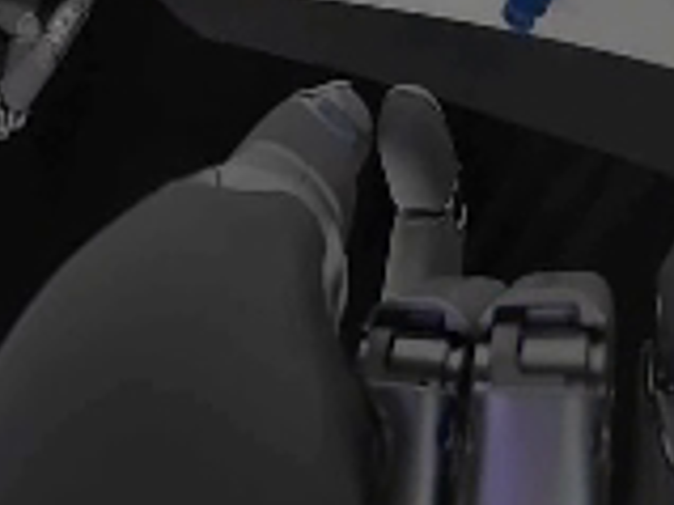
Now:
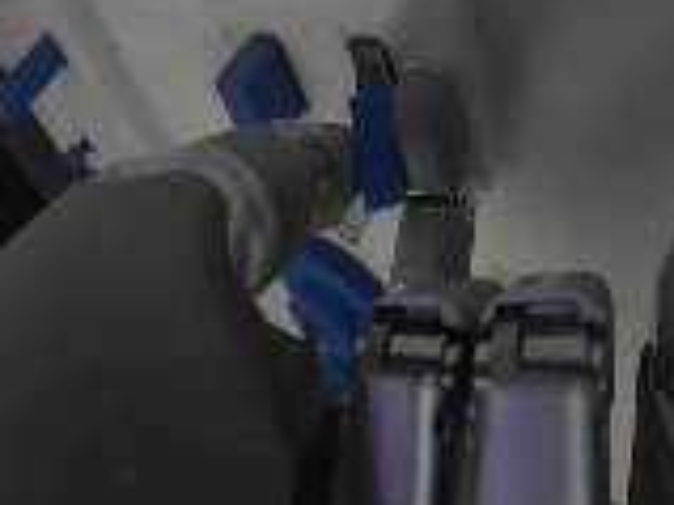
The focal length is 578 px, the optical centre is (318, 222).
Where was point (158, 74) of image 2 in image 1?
out of view
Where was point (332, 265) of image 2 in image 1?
out of view
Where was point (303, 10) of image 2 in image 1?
out of view
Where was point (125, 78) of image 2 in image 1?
out of view
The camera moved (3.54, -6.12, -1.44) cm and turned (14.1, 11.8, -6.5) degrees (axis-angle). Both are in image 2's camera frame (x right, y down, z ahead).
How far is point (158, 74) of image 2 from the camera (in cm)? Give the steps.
Match in image 1: out of view, so can't triangulate
Estimated depth: about 23.7 cm
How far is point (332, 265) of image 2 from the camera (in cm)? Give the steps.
Match in image 1: out of view, so can't triangulate
Estimated depth: about 22.9 cm
